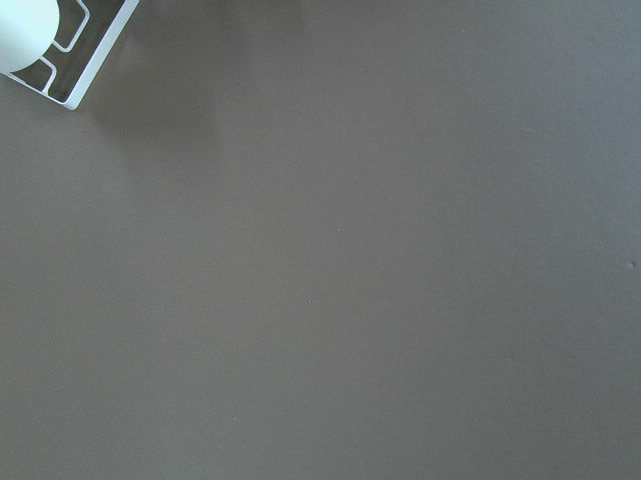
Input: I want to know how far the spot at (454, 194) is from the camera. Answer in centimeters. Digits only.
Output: 39
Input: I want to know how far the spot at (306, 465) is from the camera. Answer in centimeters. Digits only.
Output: 37
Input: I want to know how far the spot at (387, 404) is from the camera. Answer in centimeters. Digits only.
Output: 37
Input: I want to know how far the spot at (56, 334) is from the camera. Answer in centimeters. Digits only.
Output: 40
